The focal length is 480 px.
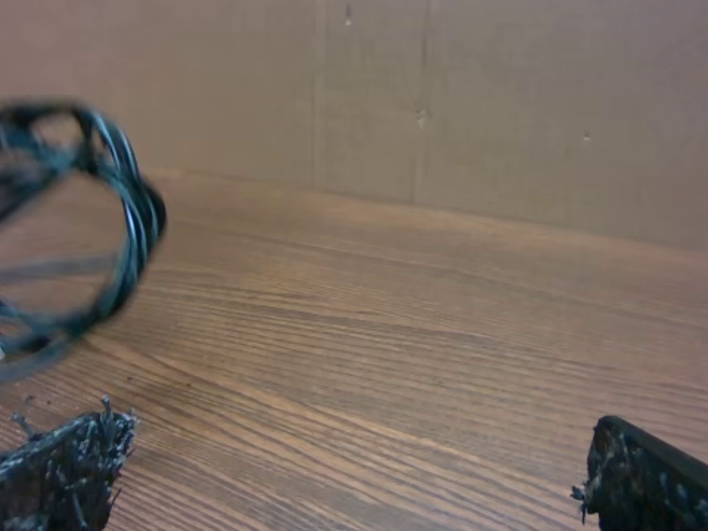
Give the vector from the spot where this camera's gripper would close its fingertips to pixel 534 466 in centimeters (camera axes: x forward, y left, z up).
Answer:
(19.4, -10.9, -8.8)

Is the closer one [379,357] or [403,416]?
[403,416]

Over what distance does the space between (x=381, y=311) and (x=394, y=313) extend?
0.039ft

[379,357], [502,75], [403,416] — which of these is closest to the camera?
[403,416]

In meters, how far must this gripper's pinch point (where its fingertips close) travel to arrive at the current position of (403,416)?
0.241

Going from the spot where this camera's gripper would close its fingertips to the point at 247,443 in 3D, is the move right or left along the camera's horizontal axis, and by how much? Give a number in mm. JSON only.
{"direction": "left", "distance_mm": 69}

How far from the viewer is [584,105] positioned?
1.708 ft

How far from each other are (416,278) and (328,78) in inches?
11.98

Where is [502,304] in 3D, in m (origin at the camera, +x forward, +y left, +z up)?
(0.440, -0.136, -0.036)

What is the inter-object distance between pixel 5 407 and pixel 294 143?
1.531 feet

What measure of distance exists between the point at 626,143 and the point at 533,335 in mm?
272

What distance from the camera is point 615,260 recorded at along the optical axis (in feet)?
1.685

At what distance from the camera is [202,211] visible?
0.623 meters

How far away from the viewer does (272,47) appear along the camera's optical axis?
62.9cm

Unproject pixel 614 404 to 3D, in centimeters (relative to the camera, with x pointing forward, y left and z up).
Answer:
(33.3, -18.3, -9.8)

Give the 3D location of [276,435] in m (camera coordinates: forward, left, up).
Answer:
(0.310, 0.050, -0.110)

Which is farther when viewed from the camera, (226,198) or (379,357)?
(226,198)

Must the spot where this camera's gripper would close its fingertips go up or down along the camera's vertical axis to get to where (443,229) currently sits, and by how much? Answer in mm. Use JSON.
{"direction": "up", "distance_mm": 78}

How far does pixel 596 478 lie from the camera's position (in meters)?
0.093

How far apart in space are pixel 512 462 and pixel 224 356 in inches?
8.71

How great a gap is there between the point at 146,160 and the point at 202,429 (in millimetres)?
608

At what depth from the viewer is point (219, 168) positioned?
74.4cm

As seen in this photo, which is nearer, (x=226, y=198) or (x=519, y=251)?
(x=519, y=251)

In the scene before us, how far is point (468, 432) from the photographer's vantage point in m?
0.312

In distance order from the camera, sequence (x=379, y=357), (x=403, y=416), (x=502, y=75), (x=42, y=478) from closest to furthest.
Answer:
(x=42, y=478) → (x=403, y=416) → (x=379, y=357) → (x=502, y=75)

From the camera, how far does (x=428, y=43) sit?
0.555m

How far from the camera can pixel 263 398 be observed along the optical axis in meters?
0.338
